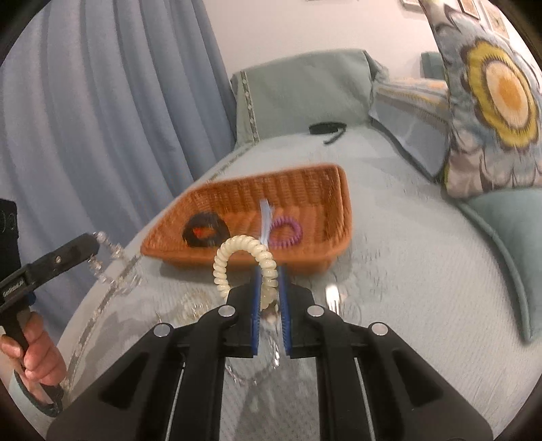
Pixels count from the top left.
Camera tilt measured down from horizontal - 31°
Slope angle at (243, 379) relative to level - 0°
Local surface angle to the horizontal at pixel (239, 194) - 70°
